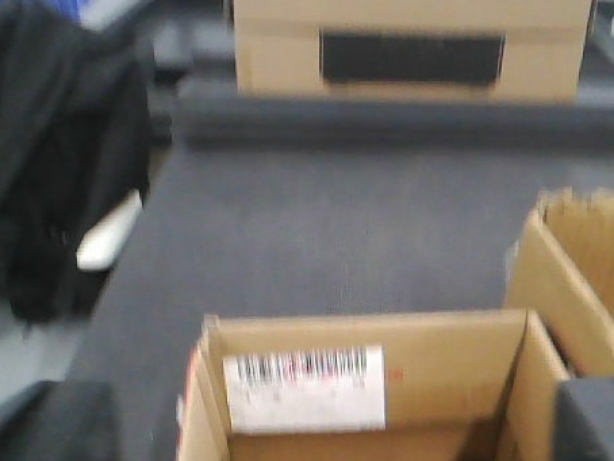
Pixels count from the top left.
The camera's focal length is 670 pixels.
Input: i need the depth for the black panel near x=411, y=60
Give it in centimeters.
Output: 87.6 cm
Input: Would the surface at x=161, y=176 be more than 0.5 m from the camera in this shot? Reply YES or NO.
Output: YES
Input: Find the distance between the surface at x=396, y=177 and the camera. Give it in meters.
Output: 0.847 m
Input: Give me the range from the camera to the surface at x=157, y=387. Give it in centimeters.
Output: 58.7 cm
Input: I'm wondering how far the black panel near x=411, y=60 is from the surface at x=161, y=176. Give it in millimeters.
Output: 364 mm
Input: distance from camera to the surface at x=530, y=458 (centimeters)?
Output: 41.4 cm
